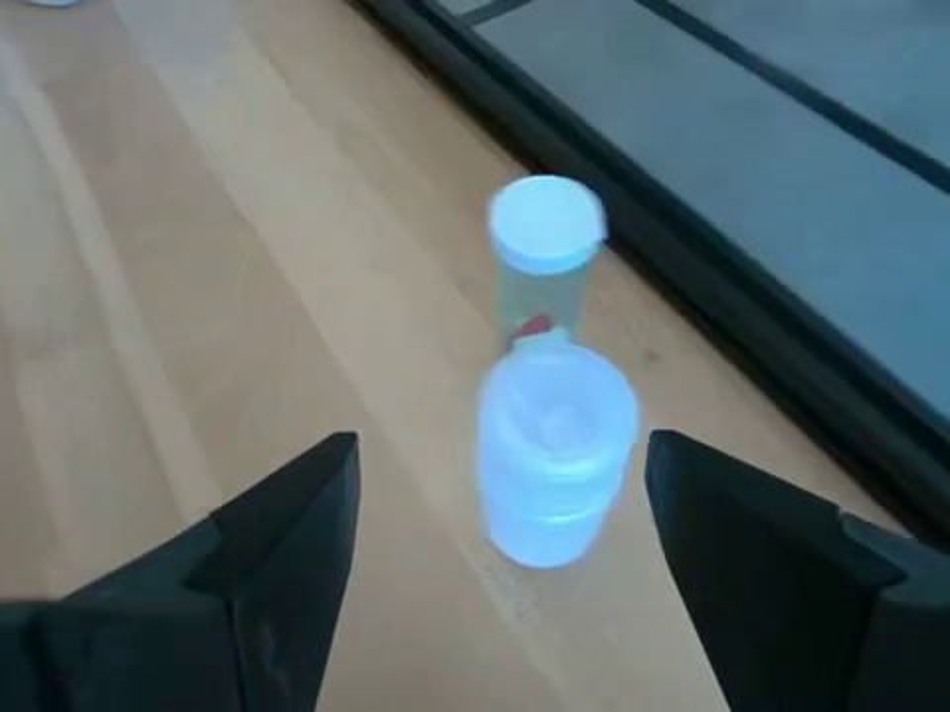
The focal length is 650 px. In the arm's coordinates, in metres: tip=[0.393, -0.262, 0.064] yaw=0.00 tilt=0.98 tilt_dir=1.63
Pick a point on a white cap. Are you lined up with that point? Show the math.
White cap: at (545, 210)
Where the gripper would land, going straight down: (520, 533)
Gap right in the image ≈ 0.010 m
Gap up in the image ≈ 0.068 m
Image right, in the arm's axes = (cos(yaw), sin(yaw)) = (cos(0.00), sin(0.00)) = (1.000, 0.000)
Image up, in the arm's axes = (-sin(yaw), cos(yaw)) = (0.000, 1.000)
Move = gap right × image right + gap up × image up = 0.010 × (1.000, 0.000) + 0.068 × (0.000, 1.000) = (0.010, 0.068) m
Target = tip + move = (0.393, -0.262) + (0.010, 0.068) = (0.403, -0.194) m
Distance to move = √(0.010² + 0.068²) = 0.069 m
Lined up (within 0.02 m)? 0.069 ≥ 0.02, so no
